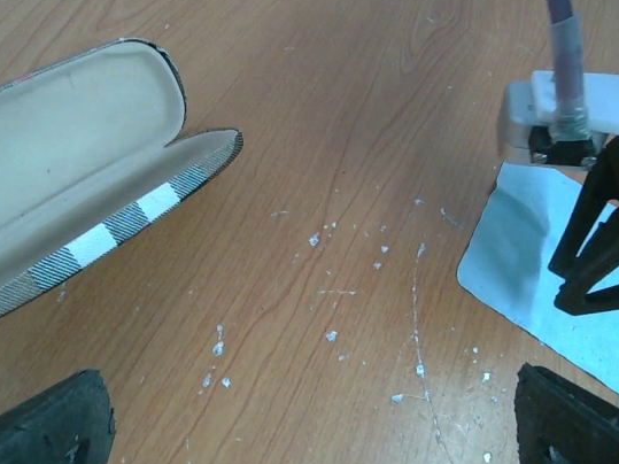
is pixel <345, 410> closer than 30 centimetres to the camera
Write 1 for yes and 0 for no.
1
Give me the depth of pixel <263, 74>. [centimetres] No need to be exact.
31 centimetres
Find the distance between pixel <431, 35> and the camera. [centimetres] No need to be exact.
37 centimetres
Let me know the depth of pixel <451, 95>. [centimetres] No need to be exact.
35 centimetres
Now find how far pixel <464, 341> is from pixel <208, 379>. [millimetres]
145 millimetres
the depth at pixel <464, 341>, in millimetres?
259 millimetres
